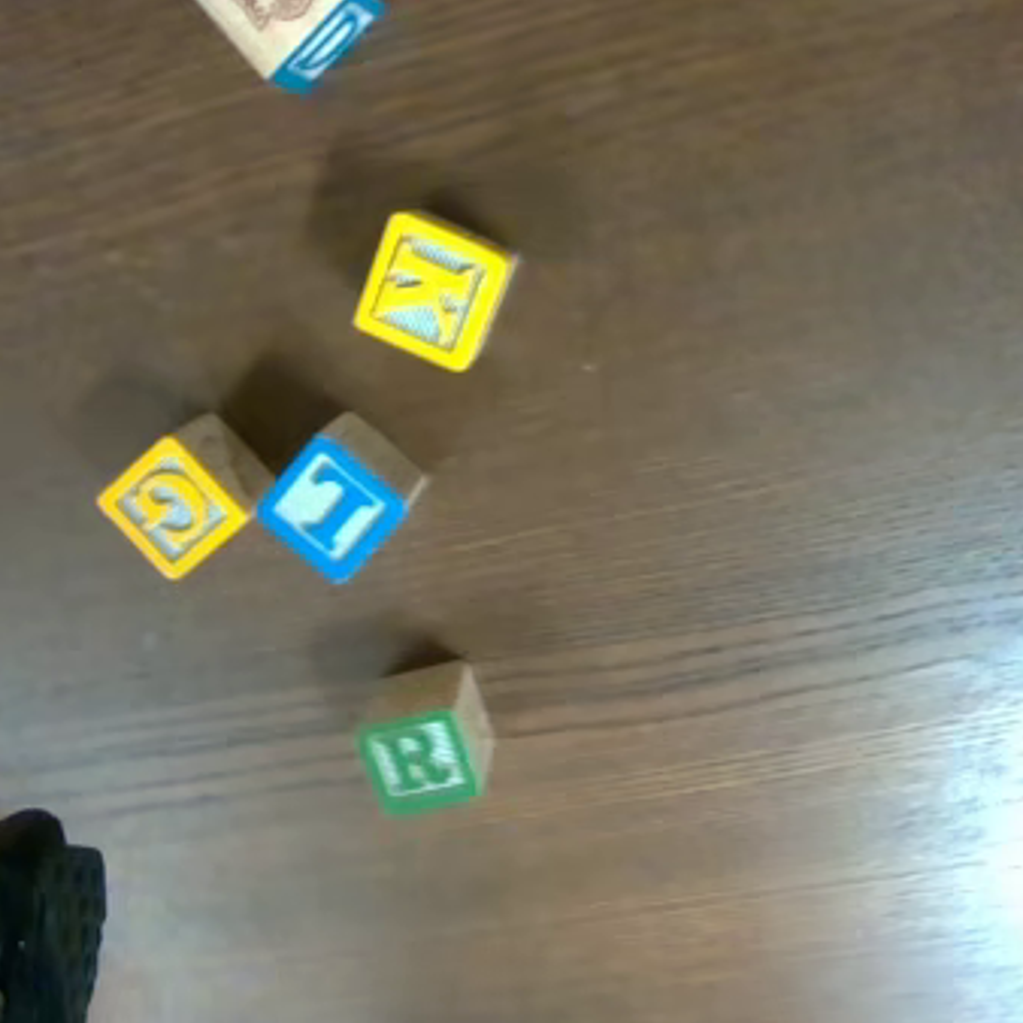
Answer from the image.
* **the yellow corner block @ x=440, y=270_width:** 0.031 m.
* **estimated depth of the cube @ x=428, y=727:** 0.278 m.
